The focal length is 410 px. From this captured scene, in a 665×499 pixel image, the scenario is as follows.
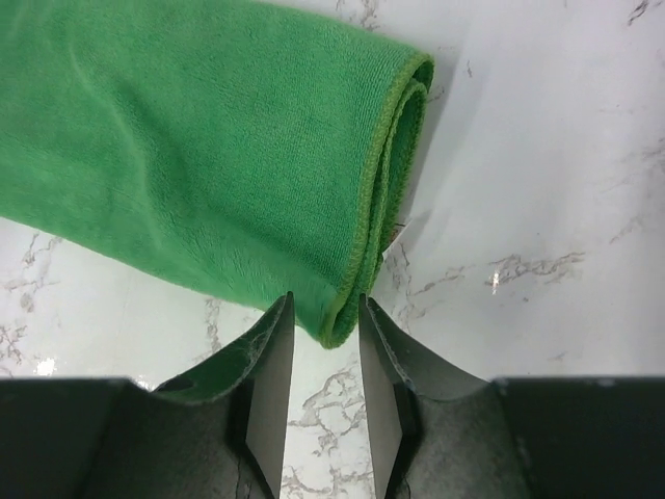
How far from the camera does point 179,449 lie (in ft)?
0.157

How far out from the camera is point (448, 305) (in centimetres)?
18.6

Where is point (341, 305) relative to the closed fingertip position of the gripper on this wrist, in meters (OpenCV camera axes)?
(0.006, 0.002, 0.019)

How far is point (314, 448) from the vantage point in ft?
0.706

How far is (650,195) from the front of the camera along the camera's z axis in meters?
0.158

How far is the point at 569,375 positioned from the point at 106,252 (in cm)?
23.5

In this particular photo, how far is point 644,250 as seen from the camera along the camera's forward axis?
16.0 cm

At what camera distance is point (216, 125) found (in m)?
0.193

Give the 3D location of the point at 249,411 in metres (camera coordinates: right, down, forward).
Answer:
(-0.014, 0.028, 0.070)

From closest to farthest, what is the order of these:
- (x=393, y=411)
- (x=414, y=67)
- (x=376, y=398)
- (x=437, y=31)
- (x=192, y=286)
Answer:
(x=393, y=411) < (x=376, y=398) < (x=414, y=67) < (x=437, y=31) < (x=192, y=286)

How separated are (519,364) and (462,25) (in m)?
0.150

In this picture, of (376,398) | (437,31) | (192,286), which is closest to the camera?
(376,398)

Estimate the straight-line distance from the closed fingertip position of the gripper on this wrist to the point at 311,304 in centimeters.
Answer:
1.9

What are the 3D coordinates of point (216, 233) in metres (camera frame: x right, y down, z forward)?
(-0.052, -0.008, 0.186)

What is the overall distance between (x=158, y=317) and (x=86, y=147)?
0.333 feet

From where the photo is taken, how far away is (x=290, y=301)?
0.142 m

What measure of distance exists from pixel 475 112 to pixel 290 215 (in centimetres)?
9.2

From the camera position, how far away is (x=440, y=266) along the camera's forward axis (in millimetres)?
186

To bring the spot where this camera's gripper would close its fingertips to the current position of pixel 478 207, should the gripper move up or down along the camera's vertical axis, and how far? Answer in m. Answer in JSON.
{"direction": "up", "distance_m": 0.040}

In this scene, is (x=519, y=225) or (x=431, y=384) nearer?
(x=431, y=384)

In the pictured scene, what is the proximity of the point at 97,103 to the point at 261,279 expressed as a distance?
0.132 m

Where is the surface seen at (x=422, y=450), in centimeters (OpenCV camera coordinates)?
(1.3, 2.8, 5.6)

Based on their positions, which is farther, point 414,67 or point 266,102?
point 266,102

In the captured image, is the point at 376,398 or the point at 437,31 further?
the point at 437,31

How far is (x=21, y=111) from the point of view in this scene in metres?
0.224

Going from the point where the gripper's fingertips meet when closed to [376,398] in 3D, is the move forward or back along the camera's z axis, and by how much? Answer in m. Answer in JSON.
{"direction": "back", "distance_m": 0.052}

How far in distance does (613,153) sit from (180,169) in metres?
0.190
